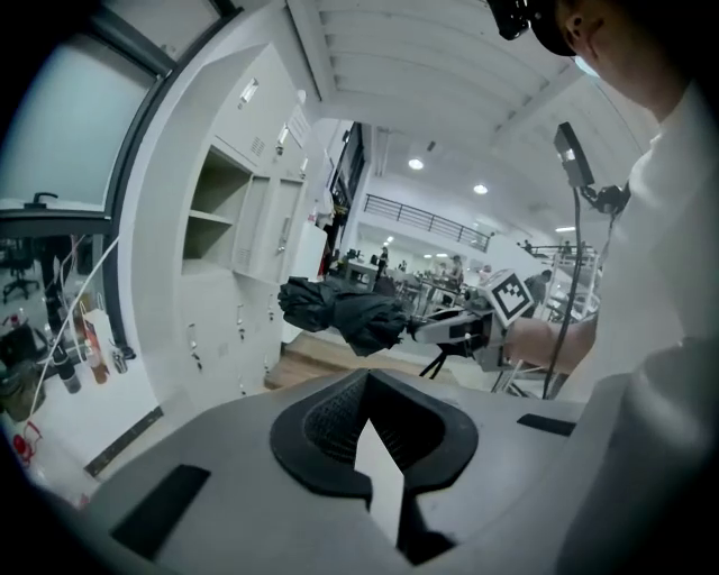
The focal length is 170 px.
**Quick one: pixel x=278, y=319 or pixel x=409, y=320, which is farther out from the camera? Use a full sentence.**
Of the pair pixel x=409, y=320 and pixel x=278, y=319, the one farther out is pixel x=278, y=319.

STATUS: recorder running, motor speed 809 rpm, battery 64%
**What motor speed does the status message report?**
809 rpm

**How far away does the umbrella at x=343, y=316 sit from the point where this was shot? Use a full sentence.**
The range from the camera to the umbrella at x=343, y=316 is 266 mm.

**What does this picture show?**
A fisheye view of a person using a gripper device with a square black-and-white marker to hold a dark folded umbrella, beside a wall of pale lockers in a large indoor workspace.

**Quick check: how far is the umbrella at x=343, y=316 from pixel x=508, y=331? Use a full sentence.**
The direct distance between the umbrella at x=343, y=316 and pixel x=508, y=331 works out to 259 mm.

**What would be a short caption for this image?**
Gripper holding a folded umbrella near lockers

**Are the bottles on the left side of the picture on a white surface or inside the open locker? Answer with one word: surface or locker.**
Surface

